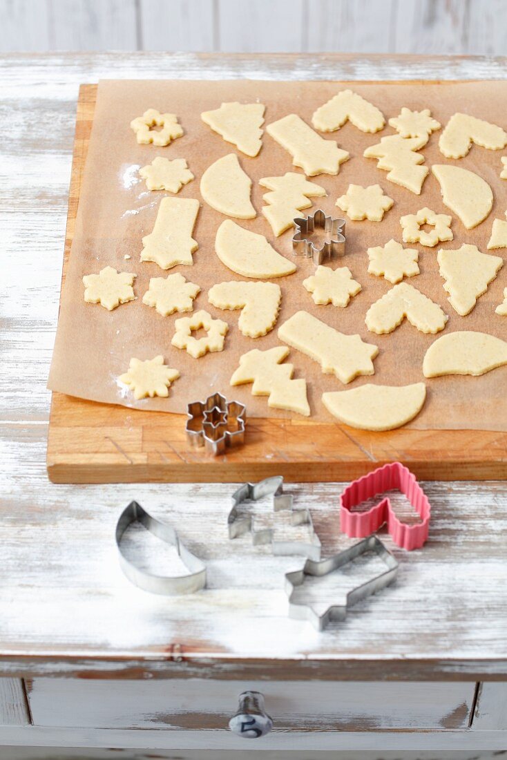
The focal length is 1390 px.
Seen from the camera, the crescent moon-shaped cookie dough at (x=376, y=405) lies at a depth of 86.1cm.
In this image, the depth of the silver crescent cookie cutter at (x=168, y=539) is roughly 80.5cm.
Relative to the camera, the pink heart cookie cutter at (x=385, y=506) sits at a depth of 81.1cm.
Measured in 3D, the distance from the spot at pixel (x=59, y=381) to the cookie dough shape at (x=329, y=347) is 17.4cm.
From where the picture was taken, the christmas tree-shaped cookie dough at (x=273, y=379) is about 87.7cm away.
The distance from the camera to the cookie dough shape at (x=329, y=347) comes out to 89.8cm.
